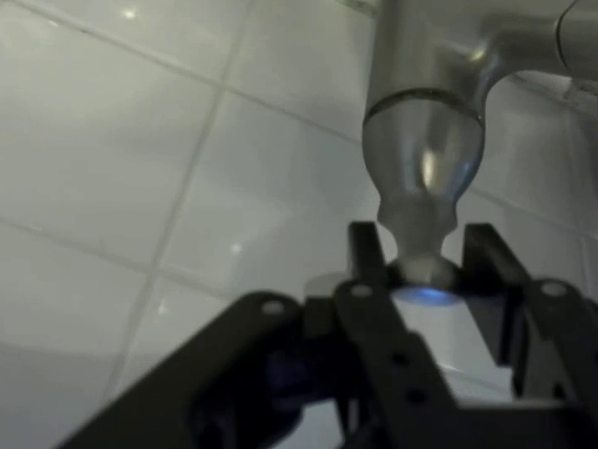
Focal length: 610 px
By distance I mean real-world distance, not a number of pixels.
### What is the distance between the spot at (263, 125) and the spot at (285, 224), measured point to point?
Around 56 mm, point to point.

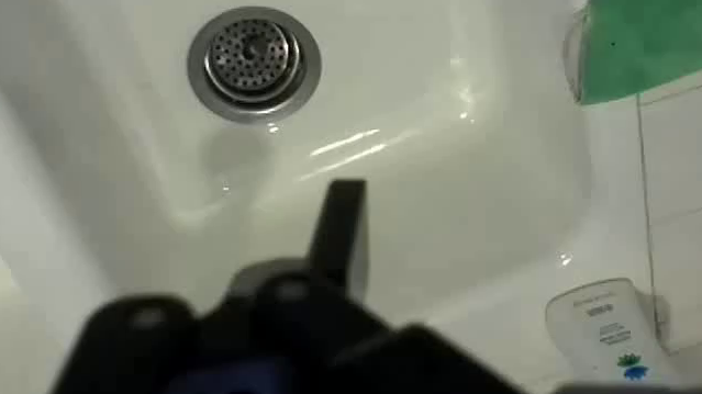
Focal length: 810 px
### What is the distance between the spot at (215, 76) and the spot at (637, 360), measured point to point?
Around 412 mm, point to point.

